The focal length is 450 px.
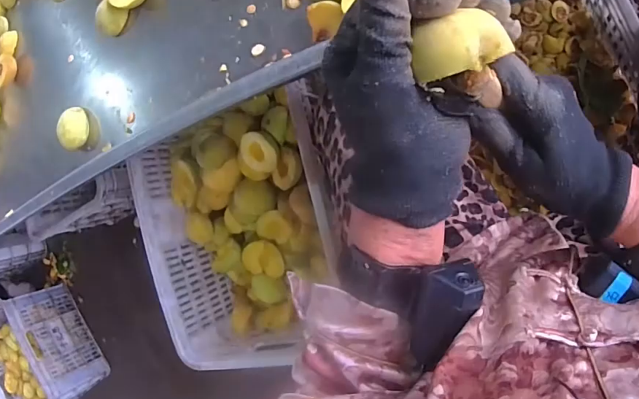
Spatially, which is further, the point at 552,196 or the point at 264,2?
the point at 264,2

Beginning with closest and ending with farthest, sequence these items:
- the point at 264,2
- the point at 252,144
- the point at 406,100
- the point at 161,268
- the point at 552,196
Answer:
1. the point at 406,100
2. the point at 552,196
3. the point at 264,2
4. the point at 252,144
5. the point at 161,268

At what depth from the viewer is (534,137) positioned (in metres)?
0.243

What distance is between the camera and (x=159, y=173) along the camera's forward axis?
0.789 metres

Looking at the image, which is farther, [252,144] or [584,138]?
[252,144]

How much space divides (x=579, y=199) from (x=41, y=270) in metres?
1.560

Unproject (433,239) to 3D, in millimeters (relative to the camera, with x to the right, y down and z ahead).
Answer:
(71, 25, 274)

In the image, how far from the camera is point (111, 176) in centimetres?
82.5

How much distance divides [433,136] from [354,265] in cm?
9.3

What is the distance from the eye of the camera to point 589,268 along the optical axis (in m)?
0.279

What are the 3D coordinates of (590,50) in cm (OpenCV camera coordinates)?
(38.8, -22.3, 54.2)

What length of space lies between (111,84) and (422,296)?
0.556 metres

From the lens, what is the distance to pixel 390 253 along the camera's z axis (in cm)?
26.8

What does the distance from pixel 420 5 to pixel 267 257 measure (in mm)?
590

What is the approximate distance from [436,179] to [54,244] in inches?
54.50

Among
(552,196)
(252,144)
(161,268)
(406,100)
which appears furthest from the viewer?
(161,268)

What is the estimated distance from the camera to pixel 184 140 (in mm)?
788

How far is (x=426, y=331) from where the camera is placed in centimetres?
26.3

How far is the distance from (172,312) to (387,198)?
2.011 feet

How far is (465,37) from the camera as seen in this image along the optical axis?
20.6 centimetres

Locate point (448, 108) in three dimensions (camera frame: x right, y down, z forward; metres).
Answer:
(0.071, -0.051, 0.238)

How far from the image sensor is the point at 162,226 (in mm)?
772
